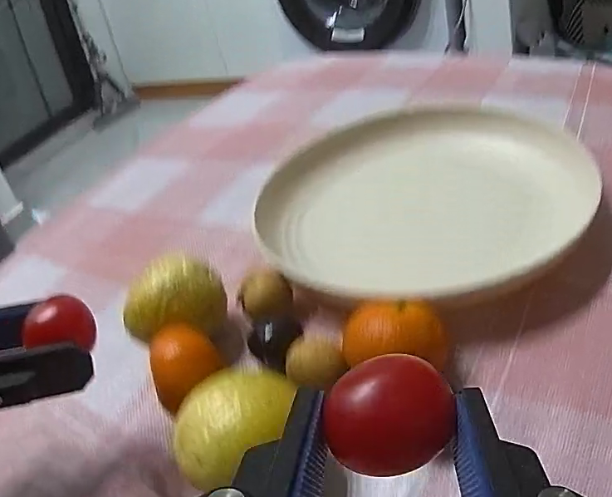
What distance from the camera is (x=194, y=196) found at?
0.384 meters

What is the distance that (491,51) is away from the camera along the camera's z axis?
3.891 feet

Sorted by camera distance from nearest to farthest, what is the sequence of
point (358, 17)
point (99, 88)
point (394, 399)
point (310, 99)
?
point (394, 399) < point (310, 99) < point (358, 17) < point (99, 88)

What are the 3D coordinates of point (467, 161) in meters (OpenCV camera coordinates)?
(0.102, -0.057, 0.312)

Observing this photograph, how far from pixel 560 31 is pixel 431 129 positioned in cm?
143.4

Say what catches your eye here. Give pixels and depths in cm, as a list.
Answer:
- bare cream plate [428, 197]: 29.3 cm

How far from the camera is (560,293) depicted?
212mm

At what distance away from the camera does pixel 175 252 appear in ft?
1.079

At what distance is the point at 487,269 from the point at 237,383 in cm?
13.4

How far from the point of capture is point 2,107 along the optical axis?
6.405 ft

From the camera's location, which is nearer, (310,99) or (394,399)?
(394,399)

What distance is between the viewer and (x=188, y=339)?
0.203 m

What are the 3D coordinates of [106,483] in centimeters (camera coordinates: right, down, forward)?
(-9.1, 10.0, 19.6)

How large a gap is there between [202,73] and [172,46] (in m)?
0.199

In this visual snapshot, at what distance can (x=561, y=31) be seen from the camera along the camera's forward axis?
55.33 inches

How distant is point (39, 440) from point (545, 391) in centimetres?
24.2

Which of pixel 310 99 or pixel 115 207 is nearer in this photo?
pixel 115 207

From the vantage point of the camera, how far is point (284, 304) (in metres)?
0.238
